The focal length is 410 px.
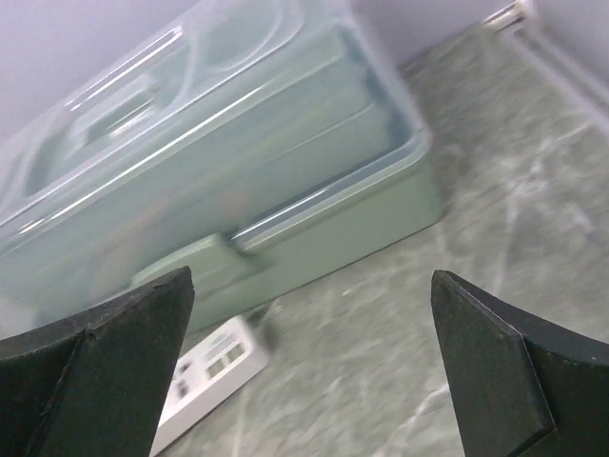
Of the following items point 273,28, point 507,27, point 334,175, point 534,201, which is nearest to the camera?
point 273,28

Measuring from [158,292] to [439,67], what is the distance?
465mm

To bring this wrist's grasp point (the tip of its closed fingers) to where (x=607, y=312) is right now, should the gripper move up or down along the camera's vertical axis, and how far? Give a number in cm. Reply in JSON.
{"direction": "down", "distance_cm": 4.1}

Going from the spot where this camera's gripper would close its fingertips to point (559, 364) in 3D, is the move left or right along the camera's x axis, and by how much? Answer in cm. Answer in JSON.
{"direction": "right", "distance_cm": 4.0}

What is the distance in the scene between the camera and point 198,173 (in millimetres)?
299

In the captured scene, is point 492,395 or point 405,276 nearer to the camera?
point 492,395

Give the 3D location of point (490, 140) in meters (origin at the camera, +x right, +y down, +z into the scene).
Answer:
(0.184, -0.087, 0.396)

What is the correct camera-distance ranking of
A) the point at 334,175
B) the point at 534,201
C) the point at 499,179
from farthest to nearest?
the point at 499,179, the point at 534,201, the point at 334,175

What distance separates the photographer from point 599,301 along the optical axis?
28.0 cm

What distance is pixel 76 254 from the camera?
0.345 m

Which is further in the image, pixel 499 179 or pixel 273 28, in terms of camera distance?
pixel 499 179

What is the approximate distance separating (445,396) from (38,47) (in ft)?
1.694

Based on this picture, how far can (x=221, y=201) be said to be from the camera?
0.321 meters

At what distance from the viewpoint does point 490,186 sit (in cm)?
37.1

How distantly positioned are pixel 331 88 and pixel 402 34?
0.296 meters

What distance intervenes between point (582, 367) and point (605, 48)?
0.450 metres

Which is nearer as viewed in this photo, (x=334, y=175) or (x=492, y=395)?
(x=492, y=395)

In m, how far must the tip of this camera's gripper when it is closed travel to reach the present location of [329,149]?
0.169

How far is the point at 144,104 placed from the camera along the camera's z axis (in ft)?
1.051

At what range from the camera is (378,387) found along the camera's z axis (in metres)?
0.331

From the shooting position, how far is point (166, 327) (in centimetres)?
13.1

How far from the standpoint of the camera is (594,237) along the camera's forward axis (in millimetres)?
302

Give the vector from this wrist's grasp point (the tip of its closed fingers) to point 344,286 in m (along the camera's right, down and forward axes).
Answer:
(0.037, 0.037, 0.248)

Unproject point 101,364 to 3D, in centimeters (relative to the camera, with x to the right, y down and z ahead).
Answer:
(-4.5, 3.0, 9.3)

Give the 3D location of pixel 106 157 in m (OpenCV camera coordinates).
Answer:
(-0.140, -0.050, 0.300)

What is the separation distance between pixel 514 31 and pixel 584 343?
50.3 centimetres

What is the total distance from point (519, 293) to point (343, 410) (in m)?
0.169
